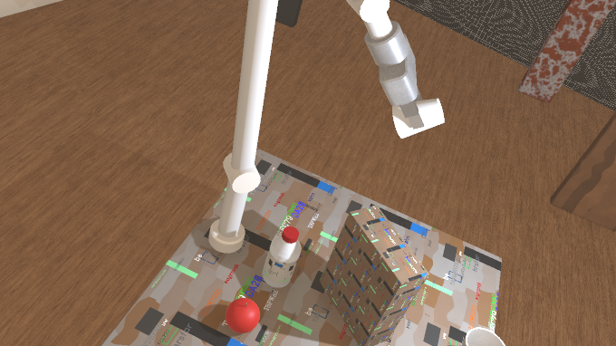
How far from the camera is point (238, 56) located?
2.868m

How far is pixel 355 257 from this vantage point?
983 mm

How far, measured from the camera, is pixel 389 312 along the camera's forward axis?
0.950 meters

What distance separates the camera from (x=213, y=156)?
2257mm

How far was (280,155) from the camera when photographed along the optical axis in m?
2.367

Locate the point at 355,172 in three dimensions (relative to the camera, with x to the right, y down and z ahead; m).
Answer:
(0.210, -0.003, 2.408)

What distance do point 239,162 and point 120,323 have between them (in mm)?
341

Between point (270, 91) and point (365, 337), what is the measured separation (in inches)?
73.36

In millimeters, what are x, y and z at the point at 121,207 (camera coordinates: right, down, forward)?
(-661, 123, 1943)

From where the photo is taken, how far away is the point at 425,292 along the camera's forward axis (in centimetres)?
115.9

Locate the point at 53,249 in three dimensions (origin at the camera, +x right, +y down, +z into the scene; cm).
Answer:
(-81.2, 24.4, 175.3)

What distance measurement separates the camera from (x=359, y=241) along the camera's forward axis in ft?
3.163

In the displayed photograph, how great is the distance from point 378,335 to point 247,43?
0.569 metres

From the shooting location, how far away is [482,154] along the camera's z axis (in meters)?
2.761

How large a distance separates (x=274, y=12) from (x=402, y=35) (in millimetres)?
271

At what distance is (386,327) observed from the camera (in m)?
0.994
